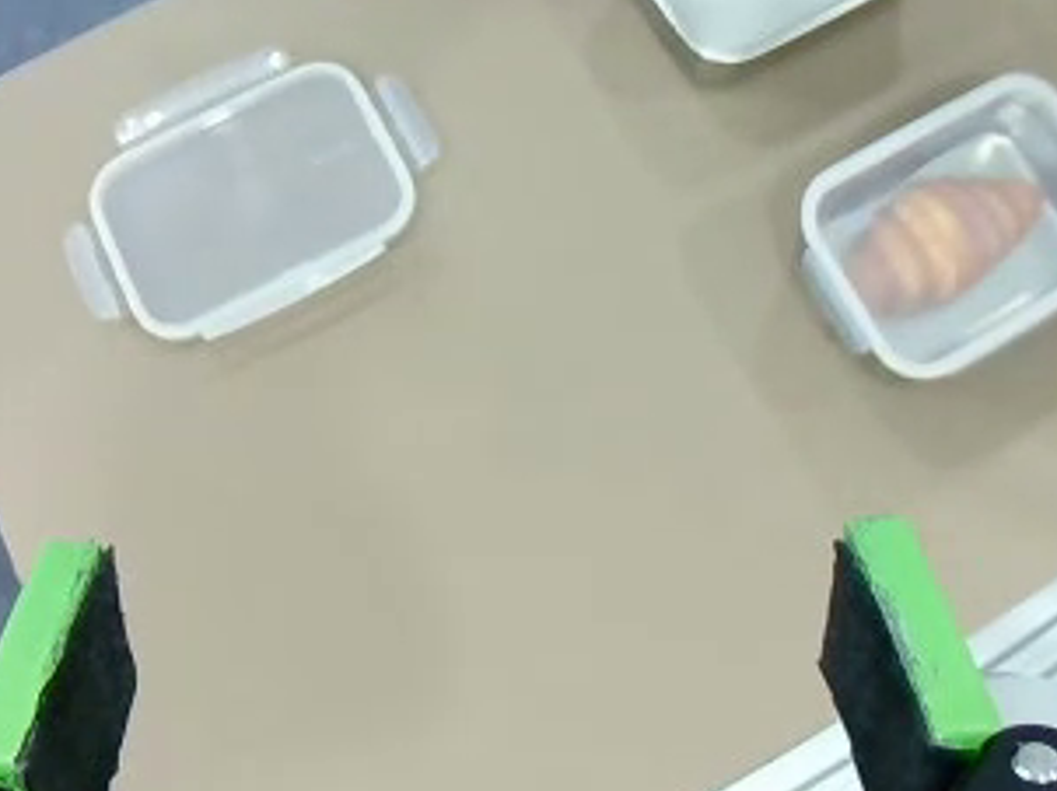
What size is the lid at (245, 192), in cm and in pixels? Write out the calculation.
Real size: about 20.3 cm
Edge pixels: (106, 262), (400, 115)
Size in the image = sqrt((400 - 106)^2 + (262 - 115)^2) = 329 px
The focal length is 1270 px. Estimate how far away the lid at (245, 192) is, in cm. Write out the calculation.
Distance = focal length * real size / size in the image = 1270 * 20.3 / 329 = 78.4 cm
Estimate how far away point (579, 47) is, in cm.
80.0
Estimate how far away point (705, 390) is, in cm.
72.4
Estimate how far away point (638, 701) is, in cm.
66.6
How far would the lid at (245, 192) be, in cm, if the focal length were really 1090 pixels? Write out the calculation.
Distance = focal length * real size / size in the image = 1090 * 20.3 / 329 = 67.3 cm
